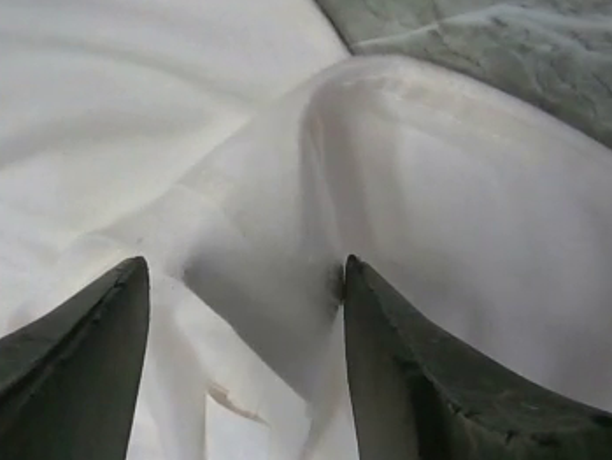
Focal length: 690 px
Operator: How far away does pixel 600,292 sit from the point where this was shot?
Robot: Around 6.1 inches.
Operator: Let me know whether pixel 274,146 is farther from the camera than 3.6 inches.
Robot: Yes.
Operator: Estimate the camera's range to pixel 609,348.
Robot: Around 6.1 inches.
